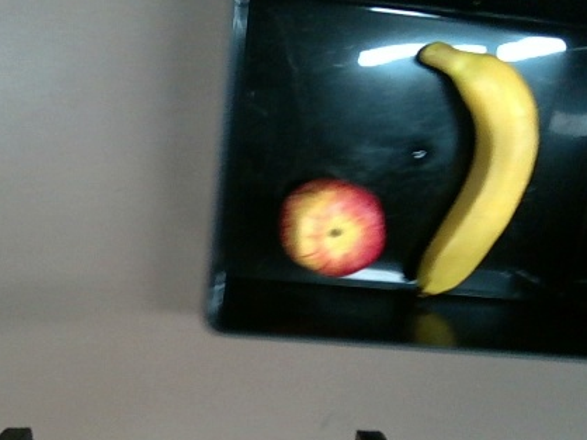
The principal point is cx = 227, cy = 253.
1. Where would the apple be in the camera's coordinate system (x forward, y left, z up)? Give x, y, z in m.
(0.374, -0.071, 0.024)
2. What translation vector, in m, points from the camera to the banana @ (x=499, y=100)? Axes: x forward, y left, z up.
(0.383, -0.192, 0.108)
